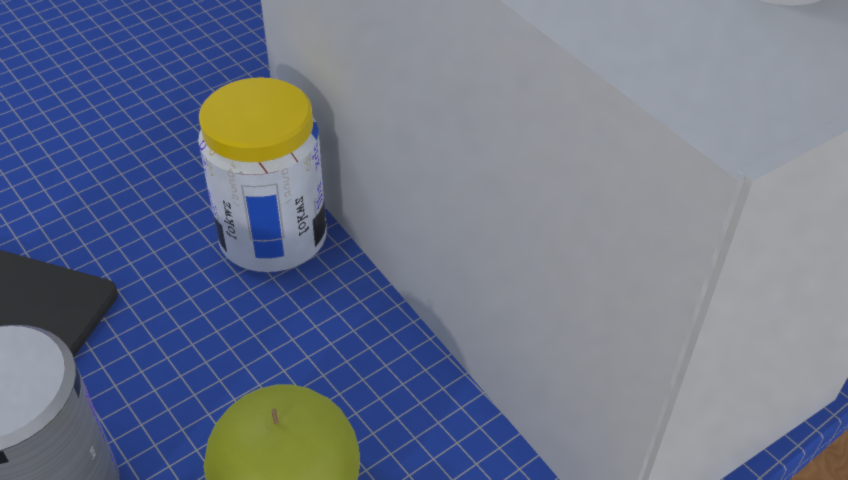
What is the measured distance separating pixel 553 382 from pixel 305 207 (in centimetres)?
20.7

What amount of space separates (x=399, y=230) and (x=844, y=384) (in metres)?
0.289

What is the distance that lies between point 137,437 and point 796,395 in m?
0.372

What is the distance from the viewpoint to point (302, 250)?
637 millimetres

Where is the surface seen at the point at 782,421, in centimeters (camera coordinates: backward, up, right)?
(-54.2, -10.2, 20.2)

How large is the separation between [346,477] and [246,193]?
0.194 metres

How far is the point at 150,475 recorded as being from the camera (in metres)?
0.539

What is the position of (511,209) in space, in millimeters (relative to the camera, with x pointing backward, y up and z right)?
(-464, 15, 42)

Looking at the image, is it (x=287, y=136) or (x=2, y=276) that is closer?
(x=287, y=136)

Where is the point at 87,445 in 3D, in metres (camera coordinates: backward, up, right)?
(-0.475, -0.102, -0.167)

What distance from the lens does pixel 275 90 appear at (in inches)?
23.68

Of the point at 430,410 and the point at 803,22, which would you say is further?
the point at 430,410

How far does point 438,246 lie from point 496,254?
64 mm

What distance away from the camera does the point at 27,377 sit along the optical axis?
0.451 m

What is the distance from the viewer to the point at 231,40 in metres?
0.835

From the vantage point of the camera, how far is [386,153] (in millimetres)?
562

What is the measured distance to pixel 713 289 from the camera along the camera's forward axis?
365 millimetres

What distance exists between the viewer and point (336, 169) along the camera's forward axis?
0.642 m

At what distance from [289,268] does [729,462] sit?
11.81 inches

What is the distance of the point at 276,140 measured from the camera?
1.866 ft

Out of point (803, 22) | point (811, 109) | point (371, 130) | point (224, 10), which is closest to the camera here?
point (811, 109)

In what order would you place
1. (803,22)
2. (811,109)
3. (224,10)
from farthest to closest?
(224,10) > (803,22) > (811,109)

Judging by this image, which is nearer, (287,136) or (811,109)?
(811,109)
